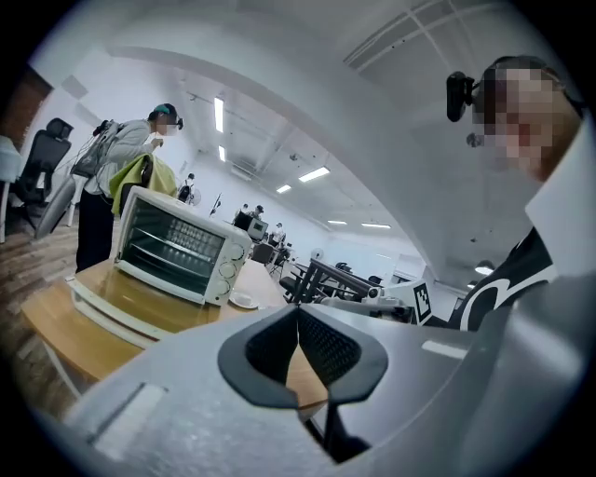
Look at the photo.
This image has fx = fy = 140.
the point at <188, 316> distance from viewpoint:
32.1 cm
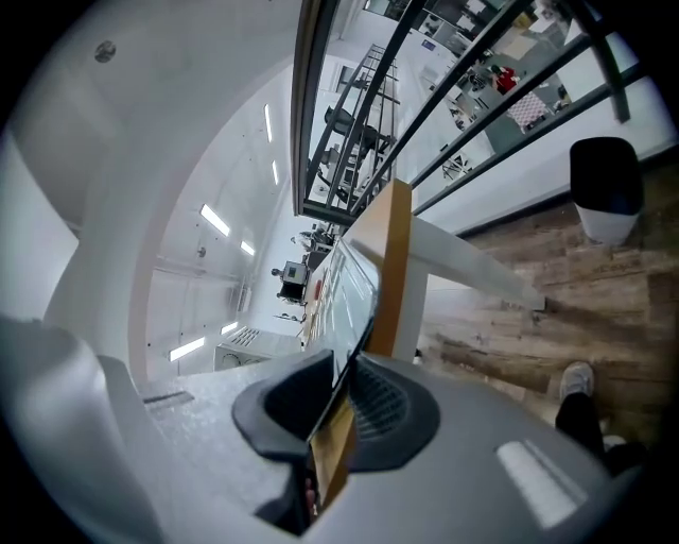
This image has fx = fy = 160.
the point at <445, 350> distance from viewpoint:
72.1 cm
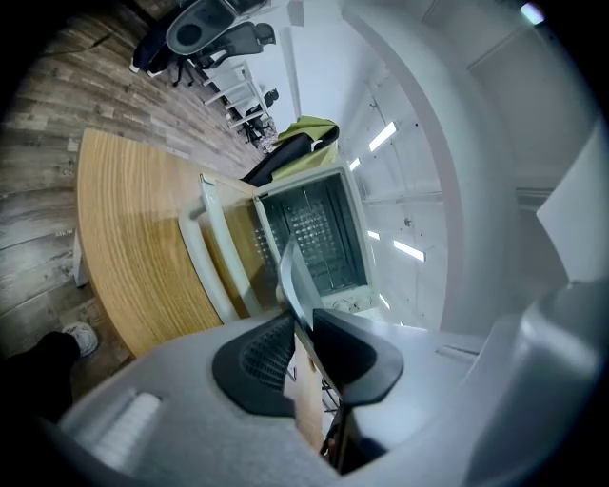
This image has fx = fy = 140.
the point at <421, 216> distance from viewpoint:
290.2 cm
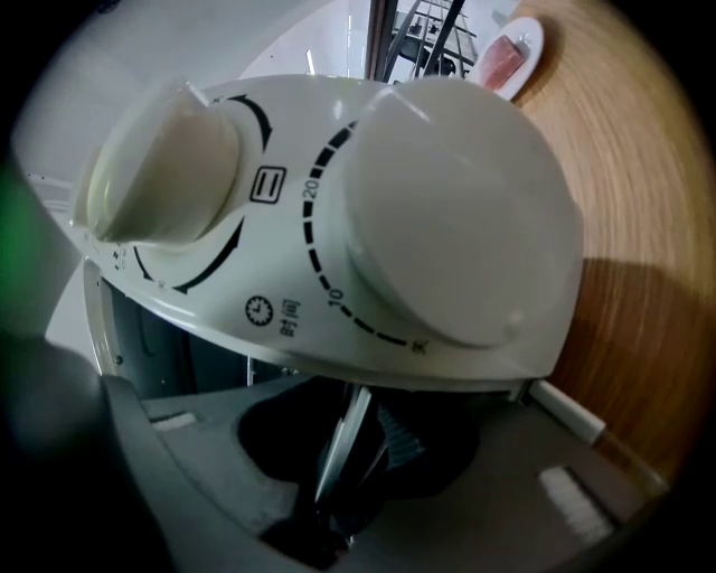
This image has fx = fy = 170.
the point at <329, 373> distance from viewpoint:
6.7 cm
